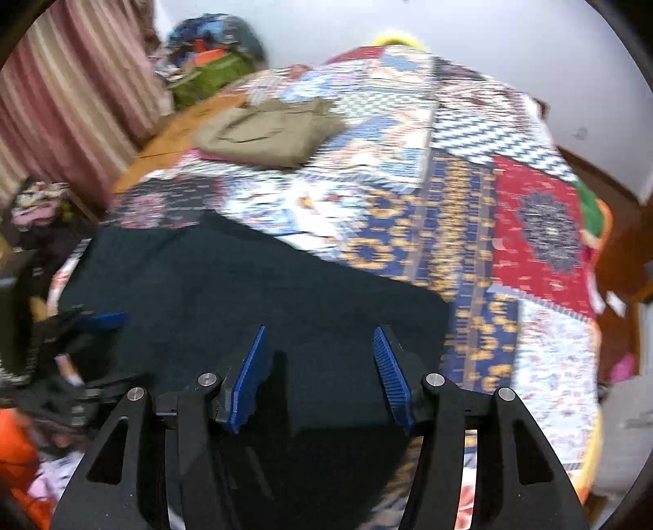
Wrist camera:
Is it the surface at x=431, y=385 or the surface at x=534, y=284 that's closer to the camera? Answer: The surface at x=431, y=385, I think.
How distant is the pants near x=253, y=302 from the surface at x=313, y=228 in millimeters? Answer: Roughly 103 mm in a straight line.
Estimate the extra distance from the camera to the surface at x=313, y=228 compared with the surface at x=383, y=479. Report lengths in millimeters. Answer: 138 mm behind.
